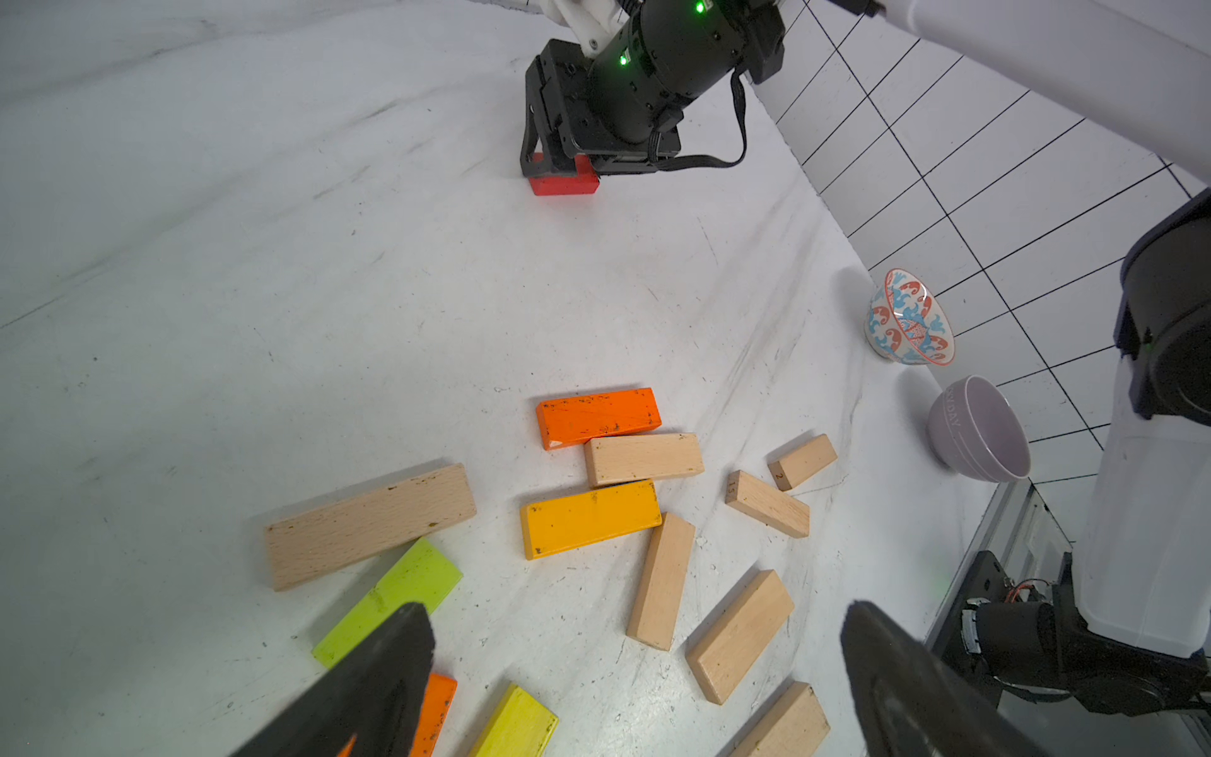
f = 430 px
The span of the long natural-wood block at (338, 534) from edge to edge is 2.9cm.
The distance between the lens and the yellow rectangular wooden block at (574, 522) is 25.9cm.
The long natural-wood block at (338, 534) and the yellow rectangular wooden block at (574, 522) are 12.1cm apart.
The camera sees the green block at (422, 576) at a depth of 21.3cm.
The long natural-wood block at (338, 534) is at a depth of 20.4cm.
